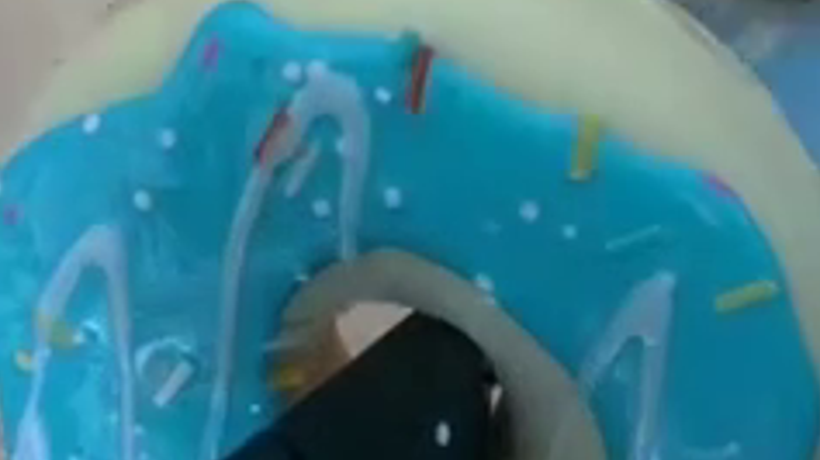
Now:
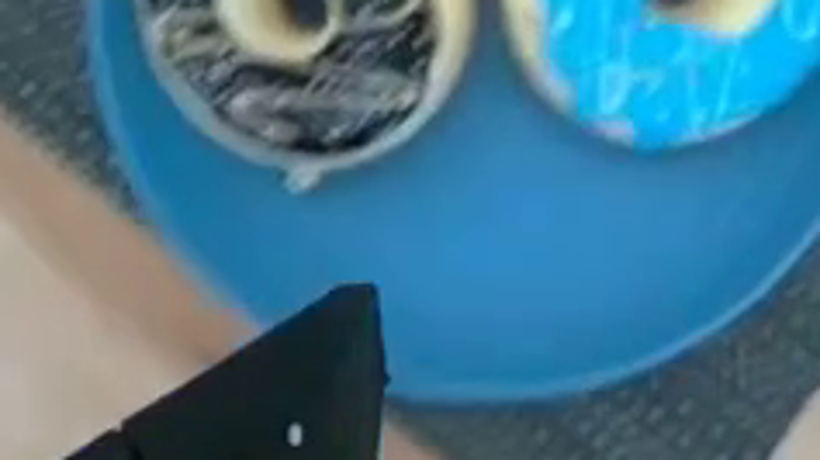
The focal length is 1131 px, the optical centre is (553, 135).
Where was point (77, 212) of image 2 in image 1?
hidden
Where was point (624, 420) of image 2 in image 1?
out of view
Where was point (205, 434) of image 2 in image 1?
on the gripper
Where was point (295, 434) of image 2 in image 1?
on the gripper
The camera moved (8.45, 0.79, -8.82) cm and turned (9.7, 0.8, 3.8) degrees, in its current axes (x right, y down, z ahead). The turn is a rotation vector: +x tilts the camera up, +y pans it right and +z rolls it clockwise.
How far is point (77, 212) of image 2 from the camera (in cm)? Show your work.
Match in image 1: hidden, so can't triangulate
Depth by eye ≈ 30.7 cm
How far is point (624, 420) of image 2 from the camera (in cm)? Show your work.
Match in image 1: out of view, so can't triangulate
Depth by eye ≈ 30.0 cm
